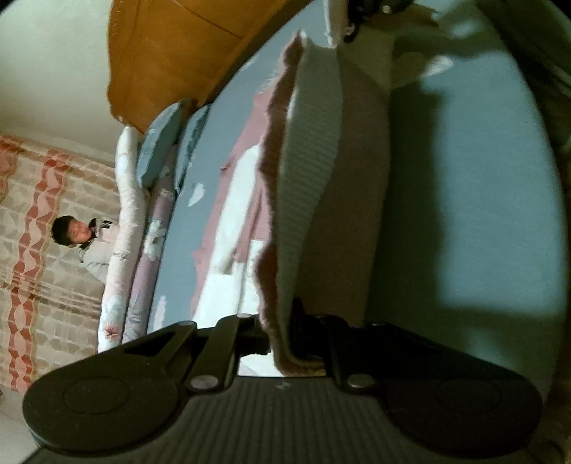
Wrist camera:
- What is the direct line distance between the spot at pixel (408, 217) and the spot at pixel (169, 283), in cm? Number only.
= 72.0
- How far back from the lens is the spot at pixel (485, 115), in cm? Number only.
= 13.8
- If I'm looking through this camera, how far away is the spot at pixel (408, 217), in cm? Number only.
= 18.1
